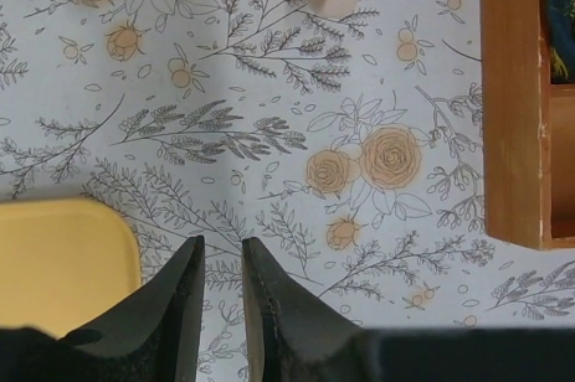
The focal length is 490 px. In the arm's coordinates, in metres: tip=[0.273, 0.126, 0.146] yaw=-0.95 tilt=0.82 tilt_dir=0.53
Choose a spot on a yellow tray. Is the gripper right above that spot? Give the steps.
Yellow tray: pixel (45, 264)
Going straight down, the gripper lands at: (204, 207)
Gap right in the picture ≈ -0.092 m
Gap up in the picture ≈ -0.031 m
Picture right, in the arm's axes = (cos(yaw), sin(yaw)) = (cos(-0.95), sin(-0.95)) = (0.582, -0.813)
Picture up, in the arm's axes = (-sin(yaw), cos(yaw)) = (0.813, 0.582)
Move = gap right · picture right + gap up · picture up = -0.092 · (0.582, -0.813) + (-0.031) · (0.813, 0.582) = (-0.079, 0.057) m
Goal = tip + move = (0.273, 0.126) + (-0.079, 0.057) = (0.194, 0.183) m
Distance to move = √((-0.079)² + 0.057²) = 0.097 m
Lined up (within 0.02 m)? 0.097 ≥ 0.02, so no
